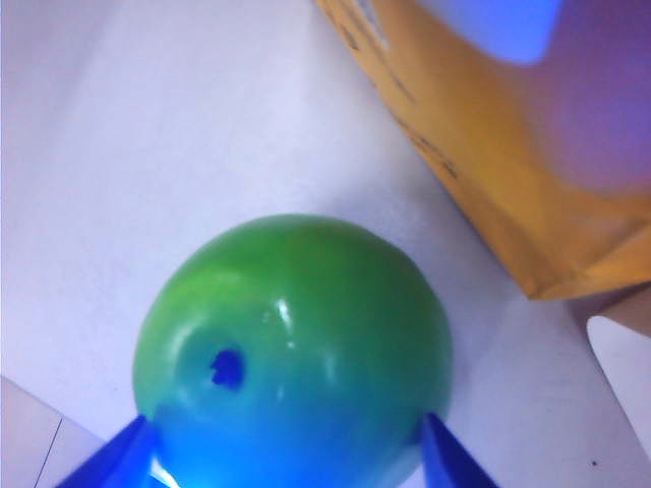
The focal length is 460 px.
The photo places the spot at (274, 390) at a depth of 9 centimeters.
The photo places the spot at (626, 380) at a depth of 14 centimeters.
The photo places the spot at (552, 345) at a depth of 14 centimeters.
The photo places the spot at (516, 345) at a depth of 15 centimeters.
